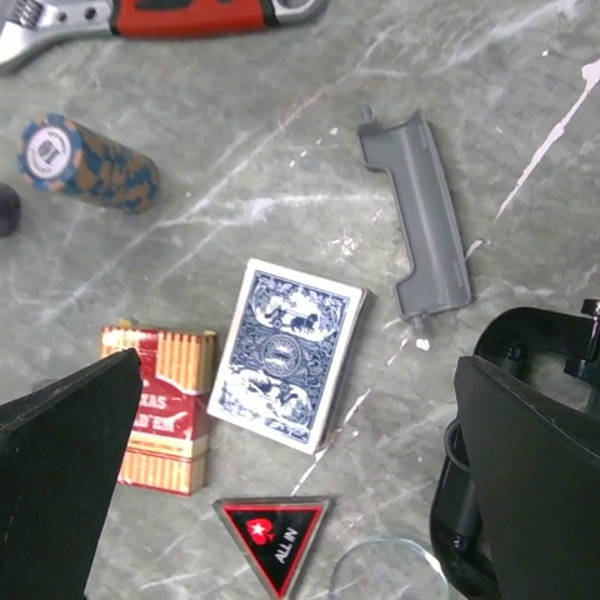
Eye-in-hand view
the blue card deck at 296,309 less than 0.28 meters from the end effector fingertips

Yes

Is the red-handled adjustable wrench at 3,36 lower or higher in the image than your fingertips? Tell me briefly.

In the image, the red-handled adjustable wrench at 3,36 appears higher than the fingertips.

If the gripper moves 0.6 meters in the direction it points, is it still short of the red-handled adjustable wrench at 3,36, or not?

No

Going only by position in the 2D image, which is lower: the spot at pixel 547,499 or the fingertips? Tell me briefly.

The spot at pixel 547,499 is lower in the 2D image.

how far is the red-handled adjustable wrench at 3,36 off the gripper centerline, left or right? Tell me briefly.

0.203 meters left, approximately.

